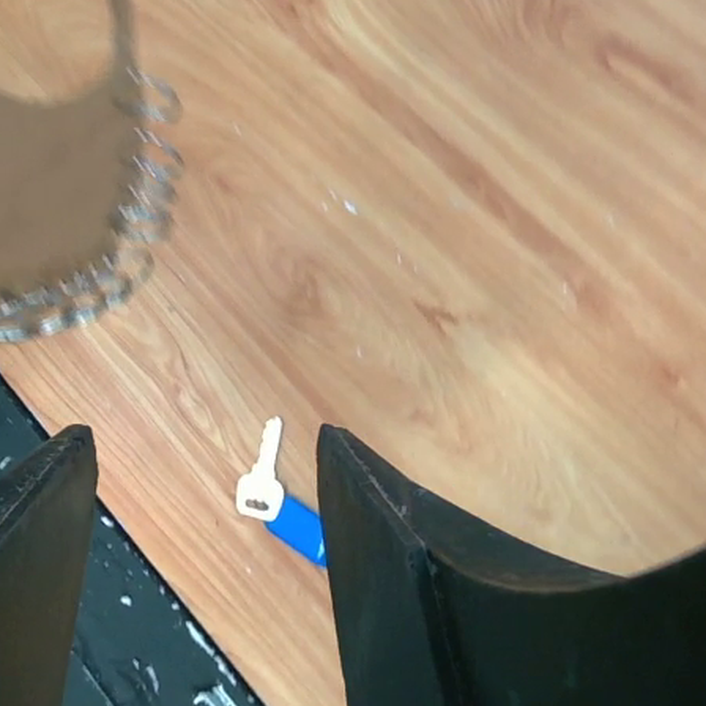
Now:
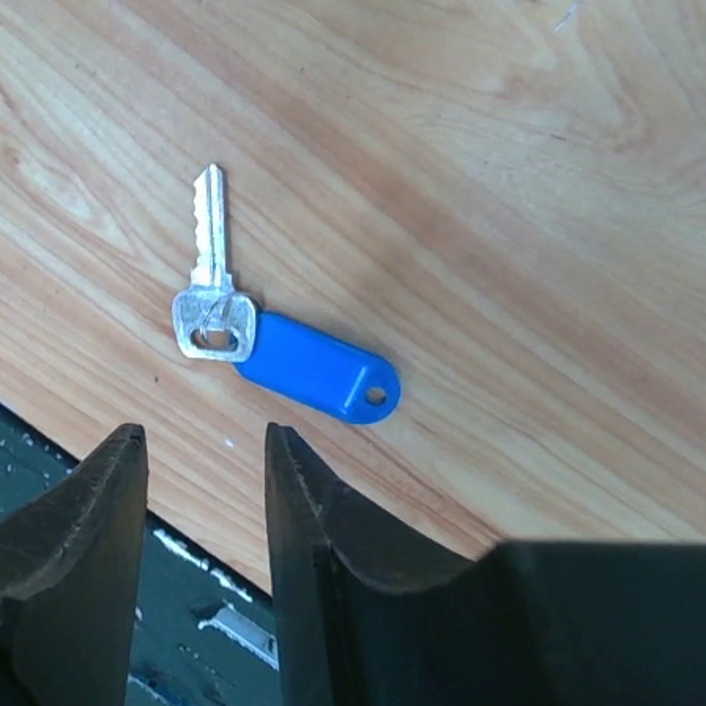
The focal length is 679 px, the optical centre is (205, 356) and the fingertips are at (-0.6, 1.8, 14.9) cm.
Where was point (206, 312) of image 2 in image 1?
[256, 488]
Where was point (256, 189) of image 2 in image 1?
[296, 435]
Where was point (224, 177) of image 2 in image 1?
[282, 424]
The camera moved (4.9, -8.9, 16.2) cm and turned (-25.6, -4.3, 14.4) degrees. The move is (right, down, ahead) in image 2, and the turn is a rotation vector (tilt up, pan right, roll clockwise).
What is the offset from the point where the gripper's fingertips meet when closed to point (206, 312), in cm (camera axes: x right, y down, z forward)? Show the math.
In image 1: (256, 488)
Lens distortion: small
With the camera's turn undone = (256, 488) rotated by (25.6, 4.3, -14.4) degrees = (302, 158)
Shift in y = 158 - 312 = -154 px
Pixels from centre = 158 - 356 = -198 px
Depth = (focal length · move down - pixels from centre · move ahead) / shift = (679 · (-8.9) - (-198) · 16.2) / (-154) = (-6043.1 - (-3207.6)) / (-154) = -2835.5 / (-154) = 18.4 cm
Right of the camera = (x - centre x) · depth / focal length = (206 - 205) · 18.4 / 679 = 0.0 cm
Down from the camera = (y - centre y) · depth / focal length = (312 - 356) · 18.4 / 679 = -1.2 cm
Offset = (right, down, depth) - fingertips = (0.0, -1.2, 18.4) - (-0.6, 1.8, 14.9) = (0.6, -3.0, 3.5) cm
If I closed now, would that point be between the fingertips? no
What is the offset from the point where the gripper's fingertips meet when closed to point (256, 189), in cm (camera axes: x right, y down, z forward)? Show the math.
In image 1: (296, 435)
Lens distortion: small
With the camera's turn undone = (296, 435) rotated by (25.6, 4.3, -14.4) degrees = (333, 90)
Shift in y = 90 - 189 = -99 px
Pixels from centre = 90 - 356 = -266 px
Depth = (focal length · move down - pixels from centre · move ahead) / shift = (679 · (-8.9) - (-266) · 16.2) / (-99) = (-6043.1 - (-4309.2)) / (-99) = -1733.9 / (-99) = 17.5 cm
Right of the camera = (x - centre x) · depth / focal length = (256 - 205) · 17.5 / 679 = 1.3 cm
Down from the camera = (y - centre y) · depth / focal length = (189 - 356) · 17.5 / 679 = -4.3 cm
Offset = (right, down, depth) - fingertips = (1.3, -4.3, 17.5) - (-0.6, 1.8, 14.9) = (1.9, -6.1, 2.6) cm
If I closed now, would that point be between the fingertips? no
